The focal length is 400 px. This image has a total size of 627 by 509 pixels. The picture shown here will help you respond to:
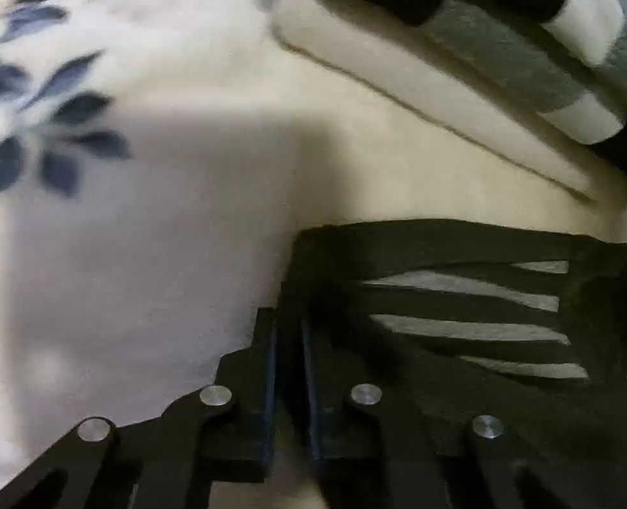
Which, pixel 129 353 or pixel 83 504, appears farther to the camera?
pixel 129 353

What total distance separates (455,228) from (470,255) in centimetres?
1.3

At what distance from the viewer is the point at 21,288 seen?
9.6 cm

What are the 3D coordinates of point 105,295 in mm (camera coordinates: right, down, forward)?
(-62, 14, 107)

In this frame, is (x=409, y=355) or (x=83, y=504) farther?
(x=409, y=355)

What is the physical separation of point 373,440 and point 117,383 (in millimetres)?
78

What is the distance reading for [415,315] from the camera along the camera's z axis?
0.142 metres

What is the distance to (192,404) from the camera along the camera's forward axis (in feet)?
0.253

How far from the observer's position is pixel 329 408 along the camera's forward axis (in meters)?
0.081

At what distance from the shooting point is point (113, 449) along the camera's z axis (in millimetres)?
66

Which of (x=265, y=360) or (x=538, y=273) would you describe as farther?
(x=538, y=273)

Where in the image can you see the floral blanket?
(25,68)

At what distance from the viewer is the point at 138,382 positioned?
4.23 inches

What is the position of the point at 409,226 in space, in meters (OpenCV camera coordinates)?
(0.037, -0.010, 0.149)

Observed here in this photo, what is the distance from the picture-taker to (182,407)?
76 mm

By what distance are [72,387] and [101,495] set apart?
5.6 centimetres

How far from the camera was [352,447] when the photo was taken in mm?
72
